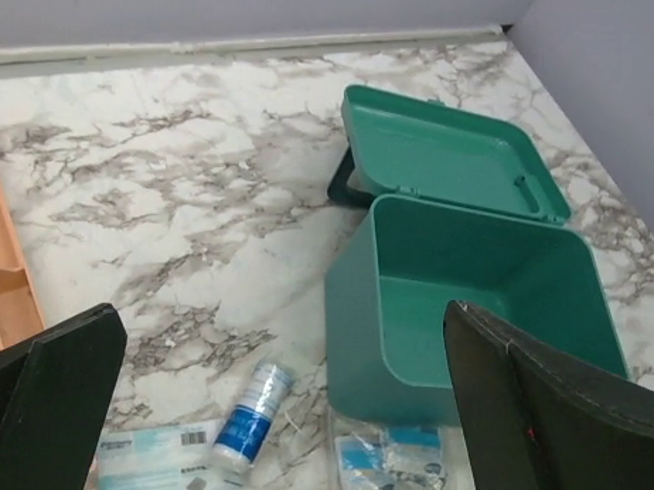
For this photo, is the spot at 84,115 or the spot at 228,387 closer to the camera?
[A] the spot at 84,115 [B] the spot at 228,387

[B]

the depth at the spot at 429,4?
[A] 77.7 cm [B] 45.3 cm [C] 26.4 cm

[A]

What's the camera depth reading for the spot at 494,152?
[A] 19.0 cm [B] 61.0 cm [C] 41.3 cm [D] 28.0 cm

[B]

